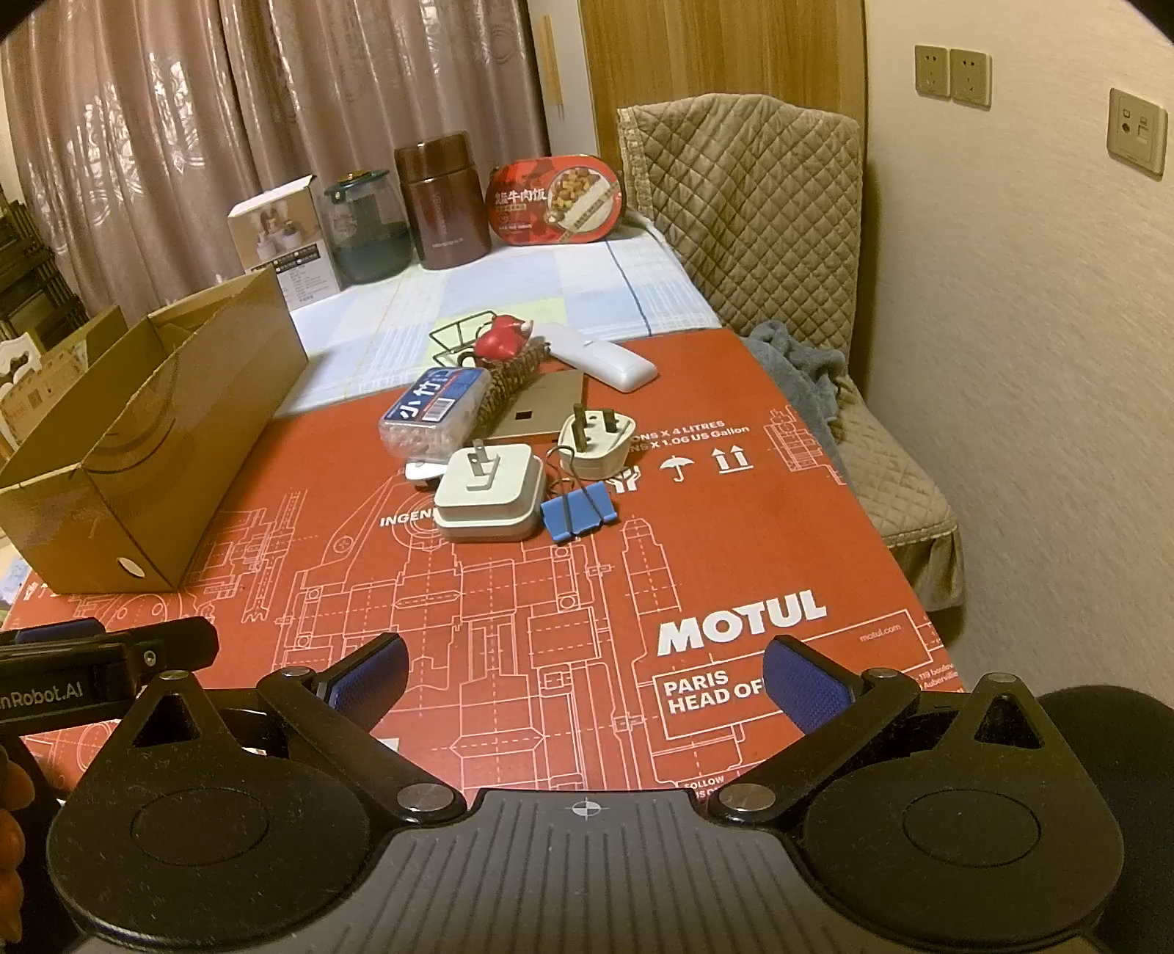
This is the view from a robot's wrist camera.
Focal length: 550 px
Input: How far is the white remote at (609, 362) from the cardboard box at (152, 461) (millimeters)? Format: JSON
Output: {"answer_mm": 372}
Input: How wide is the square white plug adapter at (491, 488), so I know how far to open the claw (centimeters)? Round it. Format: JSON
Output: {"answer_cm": 7}
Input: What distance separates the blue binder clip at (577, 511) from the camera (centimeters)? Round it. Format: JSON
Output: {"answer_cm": 33}
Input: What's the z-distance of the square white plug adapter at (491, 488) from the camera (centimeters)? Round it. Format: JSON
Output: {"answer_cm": 32}
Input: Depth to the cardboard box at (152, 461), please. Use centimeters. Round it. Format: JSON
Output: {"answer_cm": 32}
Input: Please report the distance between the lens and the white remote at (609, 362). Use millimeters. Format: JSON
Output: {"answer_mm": 436}
